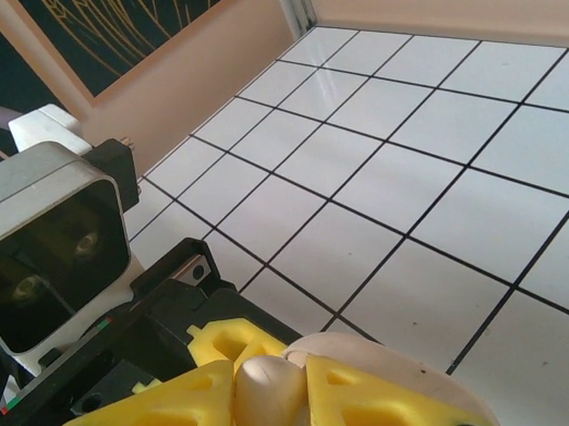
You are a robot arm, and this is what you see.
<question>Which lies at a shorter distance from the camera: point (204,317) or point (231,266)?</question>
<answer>Point (204,317).</answer>
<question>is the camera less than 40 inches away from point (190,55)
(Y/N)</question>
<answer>Y.</answer>
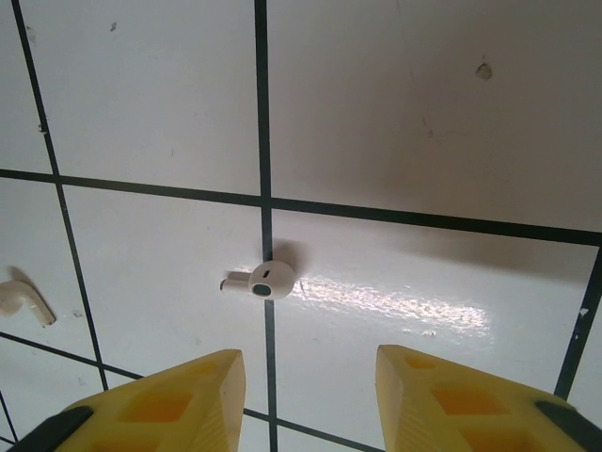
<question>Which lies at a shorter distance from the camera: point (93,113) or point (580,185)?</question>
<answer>Point (580,185).</answer>
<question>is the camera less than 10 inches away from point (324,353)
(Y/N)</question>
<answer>Y.</answer>
